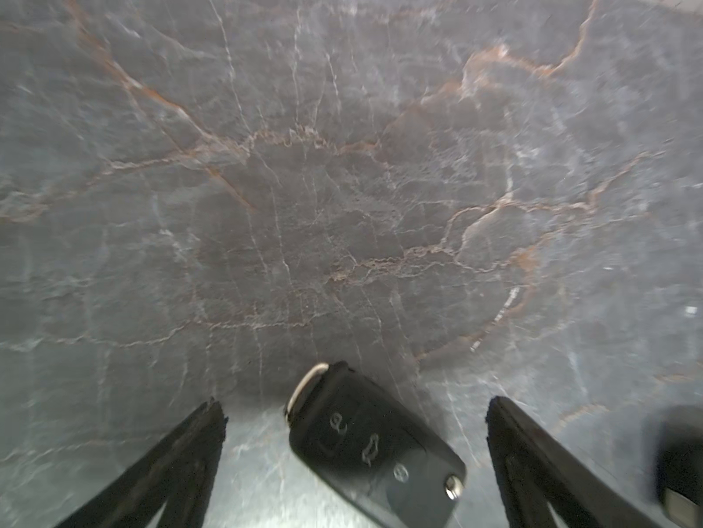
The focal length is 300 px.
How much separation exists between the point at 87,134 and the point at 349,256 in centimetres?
9.8

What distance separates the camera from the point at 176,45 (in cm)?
10.6

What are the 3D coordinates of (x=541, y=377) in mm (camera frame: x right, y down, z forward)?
(85, 47, 133)

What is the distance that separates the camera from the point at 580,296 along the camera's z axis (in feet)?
0.454

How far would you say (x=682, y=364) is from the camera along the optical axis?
0.150m

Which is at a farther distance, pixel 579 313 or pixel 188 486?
pixel 579 313

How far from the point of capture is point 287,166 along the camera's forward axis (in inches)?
4.43

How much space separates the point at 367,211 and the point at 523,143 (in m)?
0.083

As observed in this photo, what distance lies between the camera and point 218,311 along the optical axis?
0.106m

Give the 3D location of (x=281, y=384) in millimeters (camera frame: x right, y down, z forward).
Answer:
(-25, 41, 109)

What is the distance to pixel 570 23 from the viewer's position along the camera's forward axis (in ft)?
0.473

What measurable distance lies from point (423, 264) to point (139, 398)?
11.0cm

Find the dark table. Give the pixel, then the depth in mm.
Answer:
[346,182], 117 mm

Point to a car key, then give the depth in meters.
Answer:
(373, 452), 0.099 meters

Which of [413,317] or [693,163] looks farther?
[693,163]

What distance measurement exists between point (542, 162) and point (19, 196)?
0.202 m

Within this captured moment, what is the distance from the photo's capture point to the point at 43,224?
0.316 ft

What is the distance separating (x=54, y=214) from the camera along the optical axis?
0.097 meters

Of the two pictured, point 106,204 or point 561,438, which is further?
point 561,438
